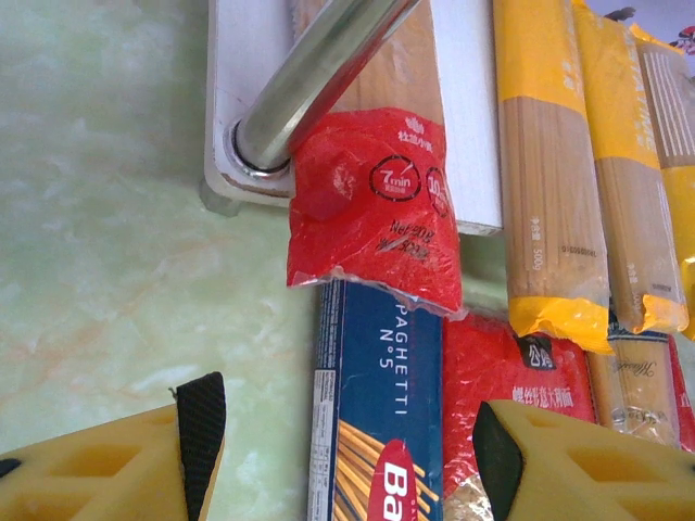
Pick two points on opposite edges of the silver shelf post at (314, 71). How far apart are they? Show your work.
Physical size ≈ 2.1 cm
Endpoints: (290, 51), (341, 93)
Size in the image = sqrt((341 - 290)^2 + (93 - 51)^2) = 66 px
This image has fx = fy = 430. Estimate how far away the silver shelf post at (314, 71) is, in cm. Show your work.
Depth = focal length * physical size / size in the image = 430 * 2.1 / 66 = 13.7 cm
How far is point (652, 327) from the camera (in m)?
0.29
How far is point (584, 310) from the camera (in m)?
0.25
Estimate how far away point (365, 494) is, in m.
0.21
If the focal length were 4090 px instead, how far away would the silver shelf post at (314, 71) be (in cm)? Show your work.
Depth = focal length * physical size / size in the image = 4090 * 2.1 / 66 = 130.1 cm
